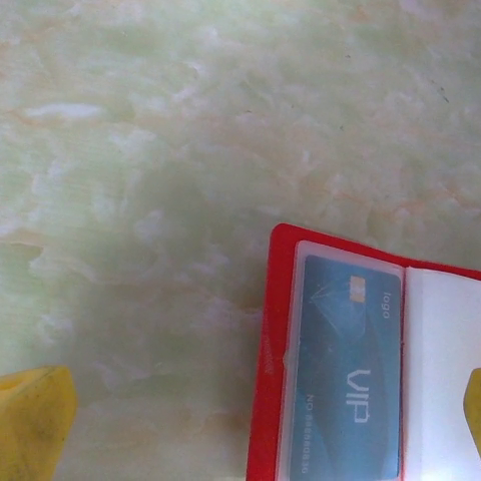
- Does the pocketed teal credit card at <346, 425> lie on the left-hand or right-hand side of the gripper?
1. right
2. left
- 1
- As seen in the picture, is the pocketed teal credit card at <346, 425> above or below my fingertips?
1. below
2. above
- 1
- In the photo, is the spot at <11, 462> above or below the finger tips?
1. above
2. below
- 2
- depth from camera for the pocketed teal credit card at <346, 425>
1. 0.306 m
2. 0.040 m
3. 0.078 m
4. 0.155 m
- 4
